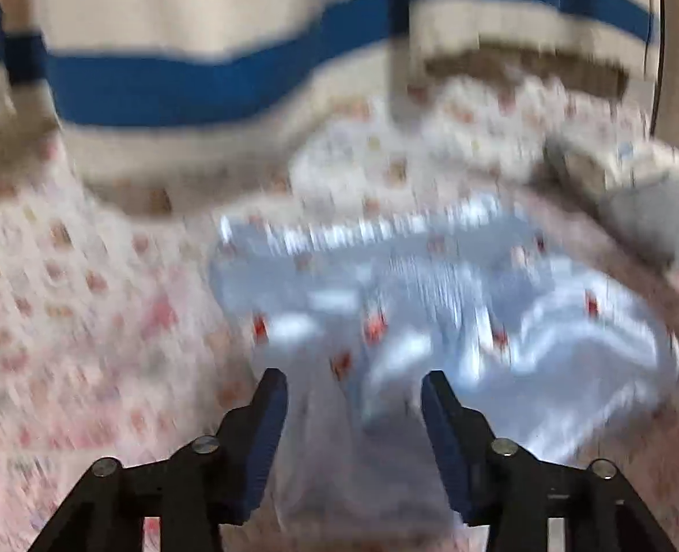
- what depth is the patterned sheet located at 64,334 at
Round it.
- 0.25 m
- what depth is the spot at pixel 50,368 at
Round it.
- 0.22 m
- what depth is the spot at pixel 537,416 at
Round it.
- 0.17 m
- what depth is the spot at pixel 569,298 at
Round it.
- 0.19 m
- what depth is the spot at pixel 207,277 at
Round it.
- 0.29 m
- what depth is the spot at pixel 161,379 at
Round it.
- 0.21 m
